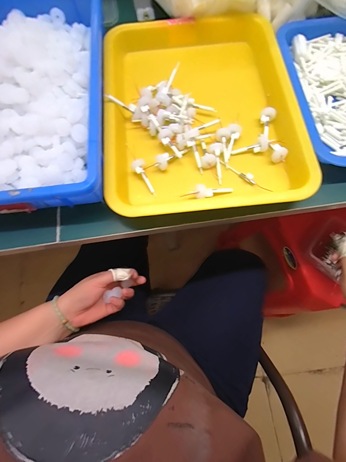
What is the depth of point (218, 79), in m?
0.291
